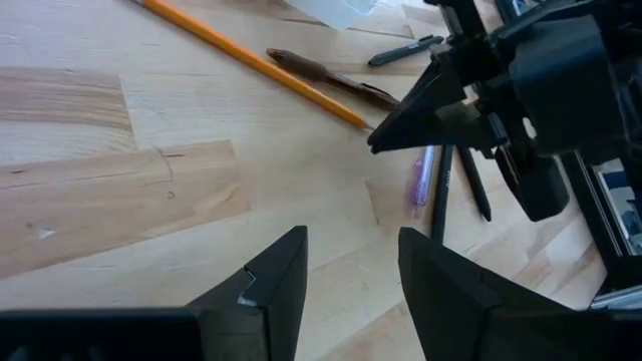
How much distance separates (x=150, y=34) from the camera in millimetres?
180

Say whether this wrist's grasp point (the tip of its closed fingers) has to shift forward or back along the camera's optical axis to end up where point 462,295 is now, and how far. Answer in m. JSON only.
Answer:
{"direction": "back", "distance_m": 0.045}

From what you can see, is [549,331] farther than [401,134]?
No

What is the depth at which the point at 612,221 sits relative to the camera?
50.1 cm

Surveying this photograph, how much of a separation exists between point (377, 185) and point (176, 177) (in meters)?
0.146

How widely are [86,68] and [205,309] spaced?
0.564 ft

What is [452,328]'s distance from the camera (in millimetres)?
69

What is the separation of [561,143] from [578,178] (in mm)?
454

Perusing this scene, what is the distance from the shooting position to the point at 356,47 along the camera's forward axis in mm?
285

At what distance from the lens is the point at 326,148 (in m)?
0.232

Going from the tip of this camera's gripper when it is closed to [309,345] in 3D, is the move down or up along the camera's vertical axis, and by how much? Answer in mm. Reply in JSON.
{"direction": "down", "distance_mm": 73}

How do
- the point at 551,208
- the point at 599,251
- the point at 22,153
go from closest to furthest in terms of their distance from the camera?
the point at 22,153 < the point at 551,208 < the point at 599,251

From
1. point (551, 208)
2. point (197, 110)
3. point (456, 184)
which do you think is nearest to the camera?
point (197, 110)

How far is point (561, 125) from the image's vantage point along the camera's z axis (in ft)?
0.491

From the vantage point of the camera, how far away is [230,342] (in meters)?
0.043

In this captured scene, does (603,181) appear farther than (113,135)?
Yes

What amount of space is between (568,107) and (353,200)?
13.4 cm

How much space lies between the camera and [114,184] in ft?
0.493

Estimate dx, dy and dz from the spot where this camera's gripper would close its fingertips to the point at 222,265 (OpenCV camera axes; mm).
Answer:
(-63, 23, 59)

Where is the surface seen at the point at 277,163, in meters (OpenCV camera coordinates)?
(-0.029, -0.012, 0.205)

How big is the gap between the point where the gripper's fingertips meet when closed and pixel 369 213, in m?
0.132

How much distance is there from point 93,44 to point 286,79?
0.110 metres

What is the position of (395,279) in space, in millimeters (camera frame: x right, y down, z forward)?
(52, 69, 236)

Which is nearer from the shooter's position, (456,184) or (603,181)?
(456,184)

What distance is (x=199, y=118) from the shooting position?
183 millimetres

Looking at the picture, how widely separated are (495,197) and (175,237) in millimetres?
325

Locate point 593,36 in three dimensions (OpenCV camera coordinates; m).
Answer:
(0.112, -0.061, 0.134)
